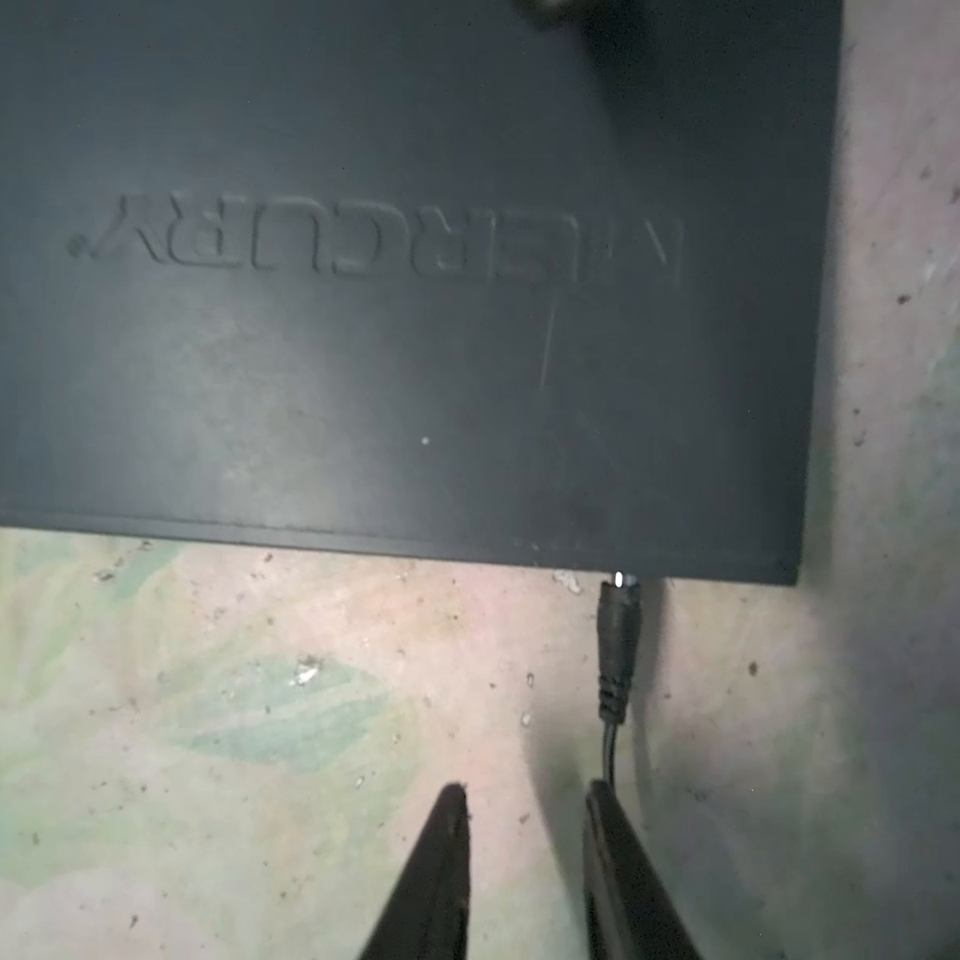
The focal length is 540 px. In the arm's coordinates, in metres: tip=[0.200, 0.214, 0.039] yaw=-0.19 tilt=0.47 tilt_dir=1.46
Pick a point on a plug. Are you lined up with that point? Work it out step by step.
Plug: pixel (617, 641)
Going straight down, the gripper lands at: (516, 742)
Error right in the image ~ 0.022 m
Error up in the image ~ 0.024 m
Image right, in the arm's axes = (cos(yaw), sin(yaw)) = (cos(-0.19), sin(-0.19)) = (0.982, -0.189)
Image up, in the arm's axes = (-sin(yaw), cos(yaw)) = (0.189, 0.982)
Move = error right * image right + error up * image up = 0.022 * (0.982, -0.189) + 0.024 * (0.189, 0.982) = (0.026, 0.019) m
New position = tip + move = (0.200, 0.214) + (0.026, 0.019) = (0.226, 0.233) m
Length of the move = sqrt(0.026**2 + 0.019**2) = 0.032 m
Lined up (within 0.02 m)? 0.032 >= 0.02, so no
